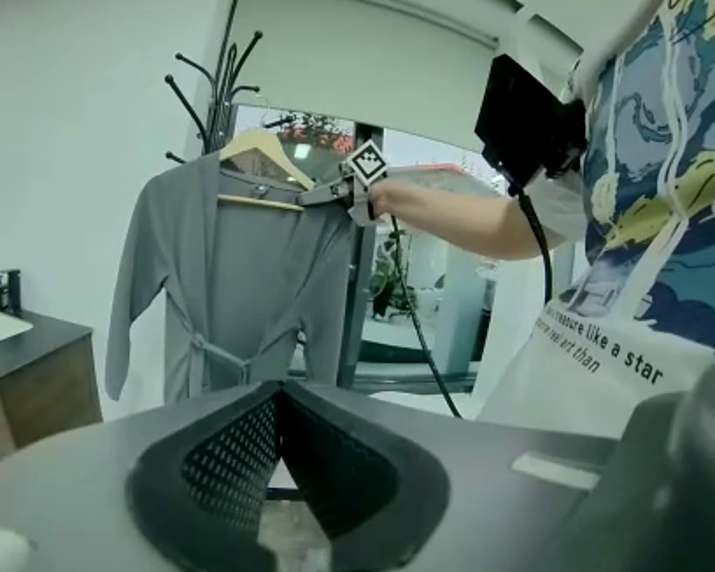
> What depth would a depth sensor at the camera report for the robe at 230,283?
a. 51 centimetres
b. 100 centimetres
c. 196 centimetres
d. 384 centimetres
a
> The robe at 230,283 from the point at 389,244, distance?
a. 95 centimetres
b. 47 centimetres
a
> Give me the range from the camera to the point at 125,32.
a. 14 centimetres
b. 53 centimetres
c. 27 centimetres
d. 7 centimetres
b
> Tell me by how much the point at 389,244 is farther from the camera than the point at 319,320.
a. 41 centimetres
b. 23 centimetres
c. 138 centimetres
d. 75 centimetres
d
